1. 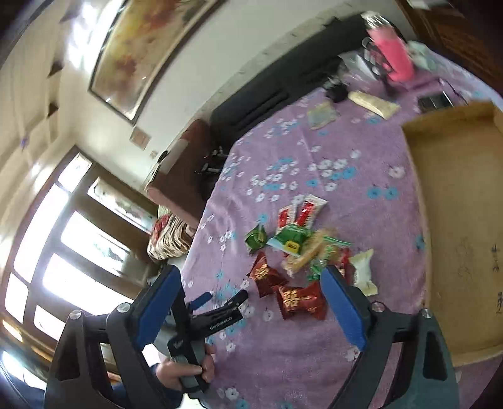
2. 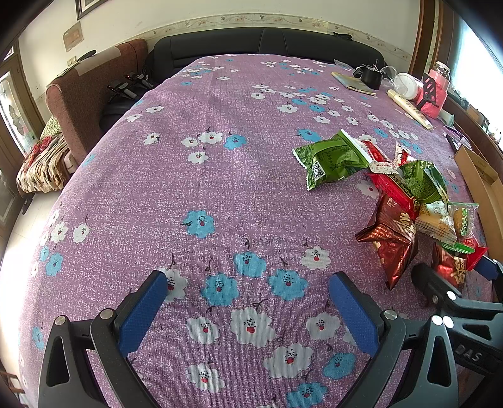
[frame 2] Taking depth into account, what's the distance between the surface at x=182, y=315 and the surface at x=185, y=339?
About 0.6 inches
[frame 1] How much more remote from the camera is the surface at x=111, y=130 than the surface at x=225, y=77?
About 26.1 inches
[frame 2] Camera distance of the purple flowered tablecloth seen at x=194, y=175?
About 6.4 inches
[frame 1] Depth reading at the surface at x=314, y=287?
About 8.6 inches
